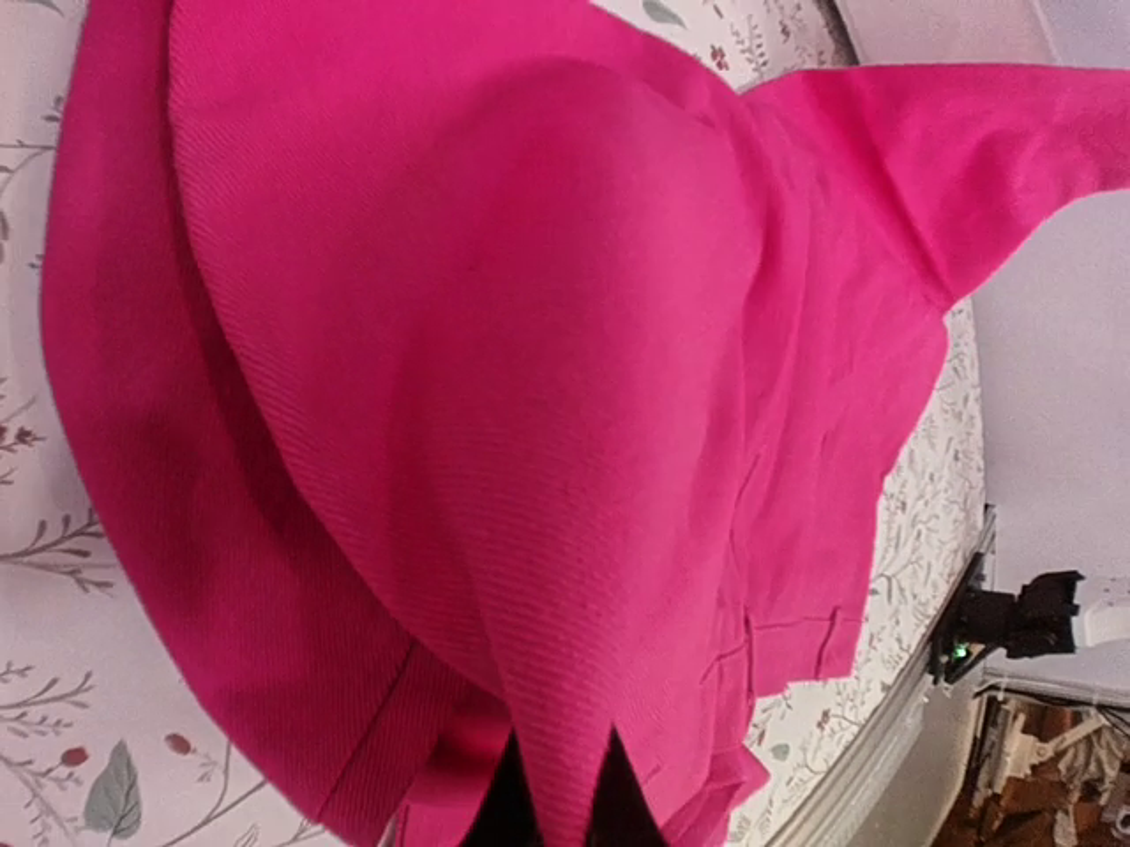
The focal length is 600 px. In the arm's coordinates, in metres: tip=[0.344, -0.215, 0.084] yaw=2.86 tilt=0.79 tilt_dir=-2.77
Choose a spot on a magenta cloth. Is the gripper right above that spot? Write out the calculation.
Magenta cloth: at (385, 254)
Spot straight below the gripper: (452, 653)
Offset right in the picture ≈ -0.005 m
Offset up in the picture ≈ 0.092 m
Picture right, in the arm's axes = (cos(yaw), sin(yaw)) = (cos(2.86), sin(2.86)) = (-0.961, 0.278)
Picture up, in the arm's axes = (-sin(yaw), cos(yaw)) = (-0.278, -0.961)
Move = offset right × picture right + offset up × picture up = -0.005 × (-0.961, 0.278) + 0.092 × (-0.278, -0.961) = (-0.021, -0.090) m
Target = tip + move = (0.344, -0.215) + (-0.021, -0.090) = (0.323, -0.305) m
Distance to move = √((-0.021)² + (-0.090)²) = 0.092 m
Lined up (within 0.02 m)? 0.092 ≥ 0.02, so no
